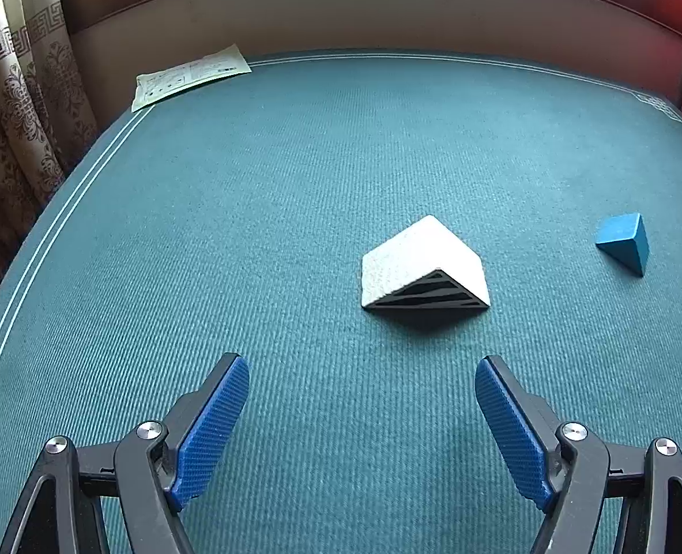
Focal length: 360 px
Tell me the distance from the viewpoint to the blue triangular prism at (626, 244). (Unit: inches) Tell me briefly.
About 6.0 inches from the camera.
What depth does the camera see the paper sheet at (189, 76) at (inches)? Answer in a sentence.
It's about 13.5 inches away.
Give me the range from the camera to pixel (331, 229). (Unit: inches) Tell me briefly.
7.4 inches from the camera.
Tell me the distance from the viewpoint to pixel (117, 64). (Unit: inches) Tell me briefly.
Approximately 16.3 inches.
Let me check the distance from pixel (525, 106) to the paper sheet at (189, 76). (Unit: inches) Tell me briefly.
Looks like 14.5 inches.
I need to know which is nearer the camera, pixel (210, 542) or pixel (525, 106). Answer in a sentence.
Pixel (210, 542) is in front.
From where this photo was taken, how far away is pixel (432, 2) (inches)? Tell me briefly.
Around 13.9 inches.
